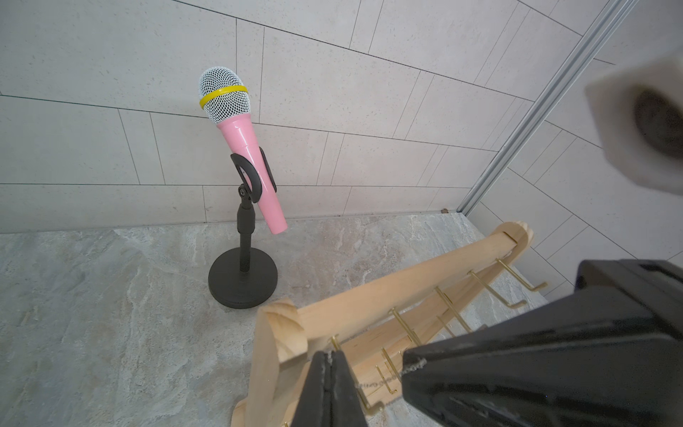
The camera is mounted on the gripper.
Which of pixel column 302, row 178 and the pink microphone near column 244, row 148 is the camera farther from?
Pixel column 302, row 178.
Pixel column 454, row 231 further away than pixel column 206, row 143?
Yep.
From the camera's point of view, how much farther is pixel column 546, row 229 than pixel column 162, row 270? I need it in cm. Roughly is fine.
23 cm.
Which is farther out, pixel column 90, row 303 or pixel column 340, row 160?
Pixel column 340, row 160.
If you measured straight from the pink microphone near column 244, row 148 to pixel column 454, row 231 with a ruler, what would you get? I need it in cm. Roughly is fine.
62 cm.
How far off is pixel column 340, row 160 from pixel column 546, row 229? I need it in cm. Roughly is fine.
56 cm.
